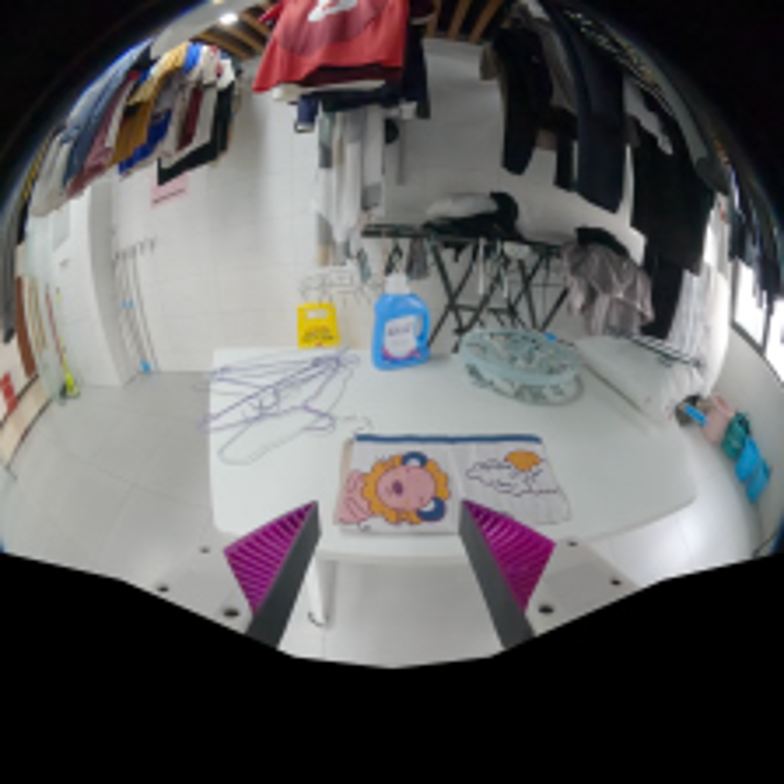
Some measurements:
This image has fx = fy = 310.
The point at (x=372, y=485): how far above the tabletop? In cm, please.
0.0
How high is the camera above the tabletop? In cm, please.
35.3
